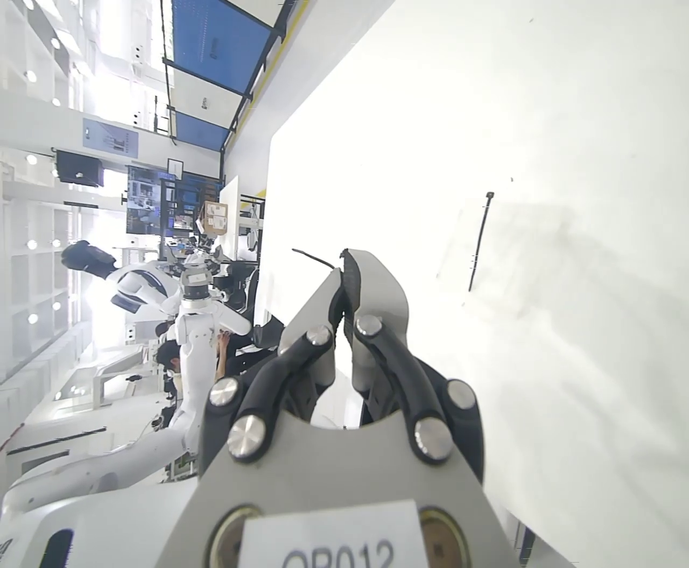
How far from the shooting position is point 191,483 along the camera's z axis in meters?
0.432

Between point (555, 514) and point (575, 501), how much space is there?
0.85 inches

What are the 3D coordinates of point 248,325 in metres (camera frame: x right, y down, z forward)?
(-0.855, 0.470, 2.100)

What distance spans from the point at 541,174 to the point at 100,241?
655.9 centimetres

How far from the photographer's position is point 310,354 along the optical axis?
0.260 ft

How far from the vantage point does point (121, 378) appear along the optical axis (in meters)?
4.577

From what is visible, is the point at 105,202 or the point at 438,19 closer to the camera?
the point at 438,19

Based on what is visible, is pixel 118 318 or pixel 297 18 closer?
pixel 297 18

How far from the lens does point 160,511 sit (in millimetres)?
379

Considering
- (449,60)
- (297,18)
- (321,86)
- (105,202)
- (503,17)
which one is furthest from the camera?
(105,202)

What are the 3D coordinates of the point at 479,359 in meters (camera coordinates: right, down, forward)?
(0.131, 0.088, 0.241)

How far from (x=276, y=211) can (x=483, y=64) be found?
603 mm

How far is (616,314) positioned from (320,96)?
60.2 centimetres

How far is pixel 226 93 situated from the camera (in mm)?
3473

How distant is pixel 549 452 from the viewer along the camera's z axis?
19.2 cm

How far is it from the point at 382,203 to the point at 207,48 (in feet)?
12.477

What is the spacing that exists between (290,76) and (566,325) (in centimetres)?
295.5

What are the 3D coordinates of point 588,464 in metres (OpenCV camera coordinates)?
(0.174, 0.140, 0.174)

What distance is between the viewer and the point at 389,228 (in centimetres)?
35.2

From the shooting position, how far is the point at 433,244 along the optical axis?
290mm

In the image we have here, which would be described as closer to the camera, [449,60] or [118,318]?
[449,60]

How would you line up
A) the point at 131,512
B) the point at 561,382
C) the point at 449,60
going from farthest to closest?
the point at 131,512 → the point at 449,60 → the point at 561,382

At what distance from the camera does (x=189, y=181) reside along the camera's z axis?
14.743 feet
